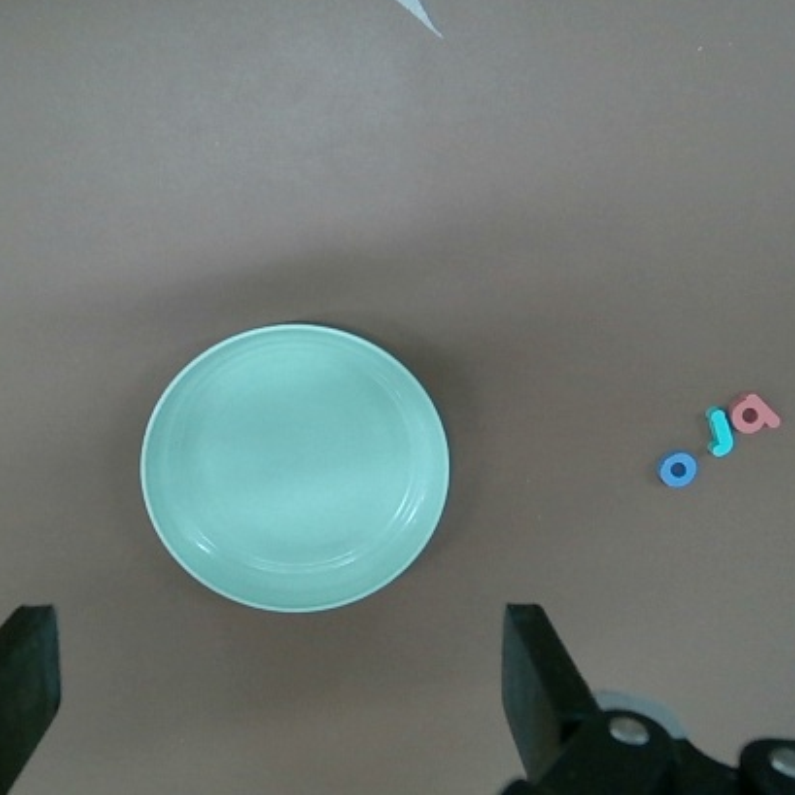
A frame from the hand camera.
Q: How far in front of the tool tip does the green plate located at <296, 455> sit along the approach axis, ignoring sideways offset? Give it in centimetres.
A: 34.0 centimetres.
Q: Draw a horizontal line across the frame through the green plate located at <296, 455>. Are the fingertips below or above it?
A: Below.
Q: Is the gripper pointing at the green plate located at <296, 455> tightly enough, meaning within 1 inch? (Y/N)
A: N.
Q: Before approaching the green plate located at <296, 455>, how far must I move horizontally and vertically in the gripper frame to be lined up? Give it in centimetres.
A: Left: 1.3 centimetres / down: 4.8 centimetres.
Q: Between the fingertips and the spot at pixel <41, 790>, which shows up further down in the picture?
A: The spot at pixel <41, 790>.
